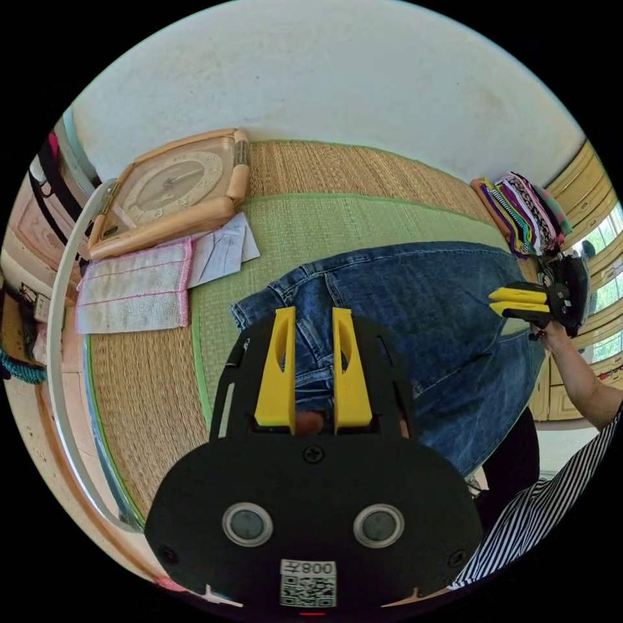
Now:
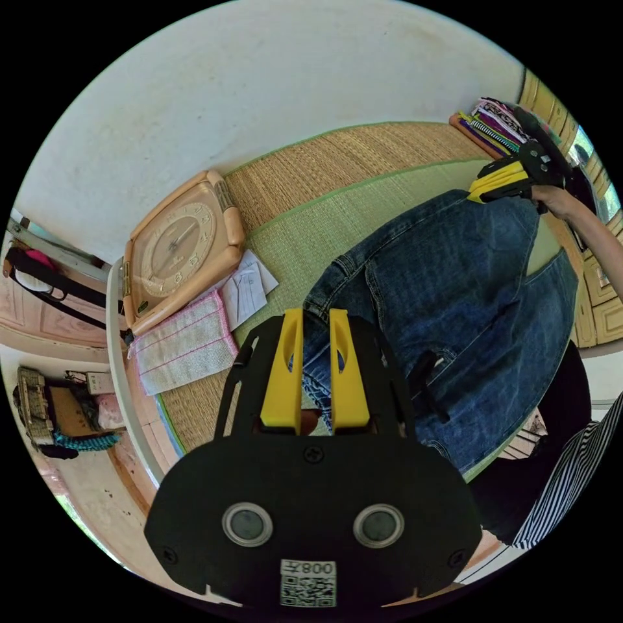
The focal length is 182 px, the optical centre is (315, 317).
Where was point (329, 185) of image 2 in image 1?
[344, 188]
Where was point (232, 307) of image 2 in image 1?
[200, 263]
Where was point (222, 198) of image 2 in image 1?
[239, 155]
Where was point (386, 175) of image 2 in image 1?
[399, 201]
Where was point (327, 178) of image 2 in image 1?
[344, 181]
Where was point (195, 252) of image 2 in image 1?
[188, 195]
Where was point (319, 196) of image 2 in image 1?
[331, 193]
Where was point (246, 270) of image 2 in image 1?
[230, 231]
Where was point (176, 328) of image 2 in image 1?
[132, 265]
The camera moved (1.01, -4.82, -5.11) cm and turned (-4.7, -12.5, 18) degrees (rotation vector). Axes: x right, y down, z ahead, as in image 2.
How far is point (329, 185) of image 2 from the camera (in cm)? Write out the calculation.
Match in image 1: (344, 188)
Lens distortion: too large to triangulate
Depth by eye: about 45.4 cm
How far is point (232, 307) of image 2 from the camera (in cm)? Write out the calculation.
Match in image 1: (200, 263)
Lens distortion: too large to triangulate
Depth by eye: about 41.3 cm
